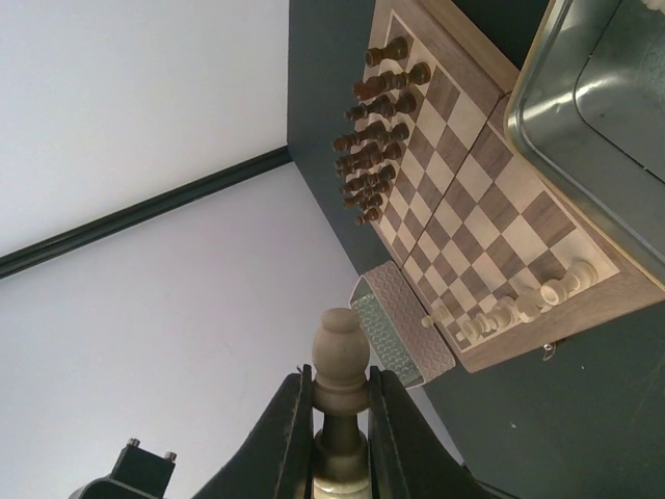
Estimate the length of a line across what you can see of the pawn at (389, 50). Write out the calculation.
True size ≈ 3.4 cm
Edges: (365, 59), (407, 45)
Size in the image = √((407 − 365)² + (59 − 45)²) = 44 px
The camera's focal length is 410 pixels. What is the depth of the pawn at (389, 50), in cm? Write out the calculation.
Distance = focal length × true size / size in the image = 410 × 3.4 / 44 = 31.7 cm
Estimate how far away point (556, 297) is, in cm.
23.6
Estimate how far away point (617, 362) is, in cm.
28.6
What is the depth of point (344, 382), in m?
0.083
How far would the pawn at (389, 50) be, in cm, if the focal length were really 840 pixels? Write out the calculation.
Distance = focal length × true size / size in the image = 840 × 3.4 / 44 = 64.9 cm
